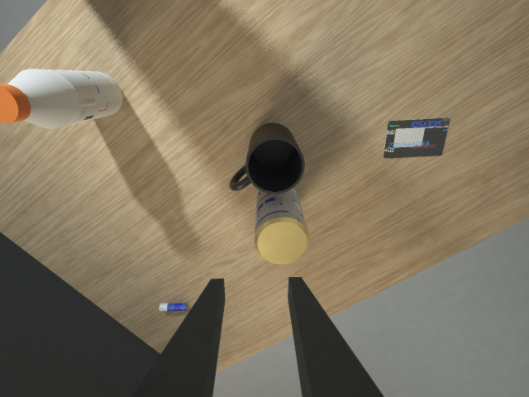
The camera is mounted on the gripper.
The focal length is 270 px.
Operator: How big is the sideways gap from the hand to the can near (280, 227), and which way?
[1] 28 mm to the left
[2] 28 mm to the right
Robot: [2]
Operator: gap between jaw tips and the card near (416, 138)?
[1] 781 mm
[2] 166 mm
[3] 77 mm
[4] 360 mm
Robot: [4]
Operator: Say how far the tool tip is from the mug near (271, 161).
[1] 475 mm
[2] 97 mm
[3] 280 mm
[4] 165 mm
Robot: [3]
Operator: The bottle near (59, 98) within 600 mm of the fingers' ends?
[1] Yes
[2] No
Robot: [1]
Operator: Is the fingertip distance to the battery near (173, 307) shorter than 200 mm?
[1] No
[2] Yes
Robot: [1]
